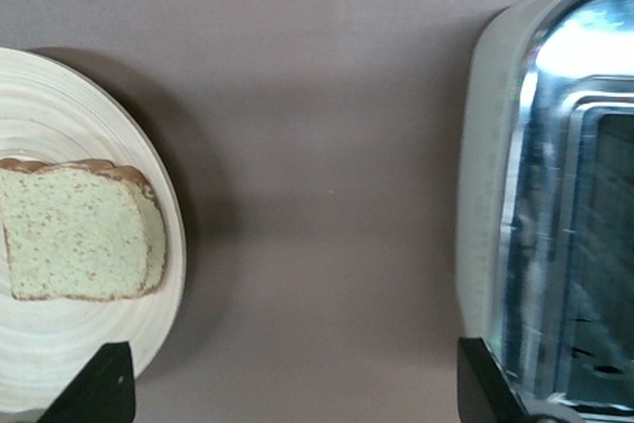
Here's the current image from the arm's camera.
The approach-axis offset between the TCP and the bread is 25.2 centimetres.
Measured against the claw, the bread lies left.
